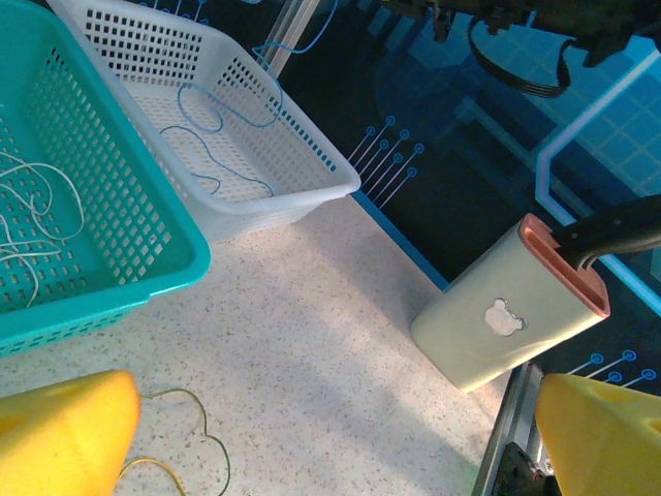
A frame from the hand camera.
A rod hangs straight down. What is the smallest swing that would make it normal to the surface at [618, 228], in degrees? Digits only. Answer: 72
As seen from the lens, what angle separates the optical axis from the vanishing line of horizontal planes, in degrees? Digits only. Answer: 34
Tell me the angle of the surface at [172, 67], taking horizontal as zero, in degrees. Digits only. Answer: 77
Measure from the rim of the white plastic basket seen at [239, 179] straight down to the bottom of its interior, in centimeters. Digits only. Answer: 9.9
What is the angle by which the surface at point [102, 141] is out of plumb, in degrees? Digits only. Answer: 13
